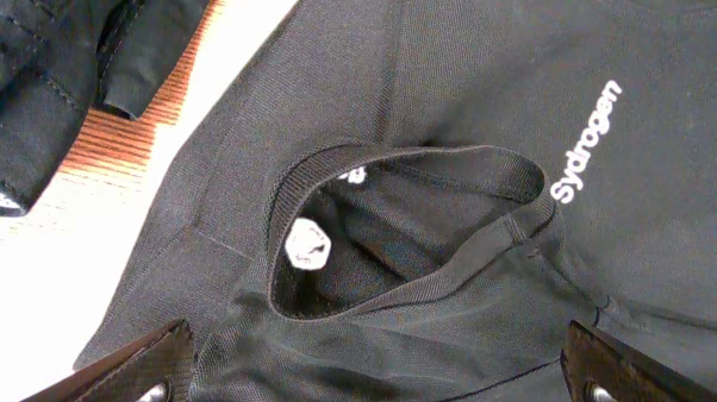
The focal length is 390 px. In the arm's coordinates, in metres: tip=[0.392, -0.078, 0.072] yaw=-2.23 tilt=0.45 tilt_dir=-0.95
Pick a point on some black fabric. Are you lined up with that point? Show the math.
Black fabric: pixel (93, 42)
Going straight down, the gripper lands at: (360, 286)
Error right in the picture ≈ -0.092 m
Error up in the picture ≈ 0.086 m
Picture right, in the arm's axes = (cos(yaw), sin(yaw)) = (cos(-2.23), sin(-2.23)) = (-0.612, -0.790)
Picture up, in the arm's axes = (-sin(yaw), cos(yaw)) = (0.790, -0.612)
Move = error right × picture right + error up × picture up = -0.092 × (-0.612, -0.790) + 0.086 × (0.790, -0.612) = (0.124, 0.020) m
Target = tip + move = (0.392, -0.078) + (0.124, 0.020) = (0.516, -0.058) m
Length of the move = √(0.124² + 0.020²) = 0.126 m
Lined up (within 0.02 m)? 0.126 ≥ 0.02, so no
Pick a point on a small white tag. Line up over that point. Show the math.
Small white tag: pixel (307, 242)
Going straight down, the gripper lands at: (360, 286)
Error right in the picture ≈ -0.019 m
Error up in the picture ≈ 0.018 m
Picture right, in the arm's axes = (cos(yaw), sin(yaw)) = (cos(-2.23), sin(-2.23)) = (-0.612, -0.790)
Picture up, in the arm's axes = (-sin(yaw), cos(yaw)) = (0.790, -0.612)
Move = error right × picture right + error up × picture up = -0.019 × (-0.612, -0.790) + 0.018 × (0.790, -0.612) = (0.026, 0.004) m
Target = tip + move = (0.392, -0.078) + (0.026, 0.004) = (0.418, -0.074) m
Length of the move = √(0.026² + 0.004²) = 0.026 m
Lined up before the move (within 0.02 m)? 0.026 ≥ 0.02, so no
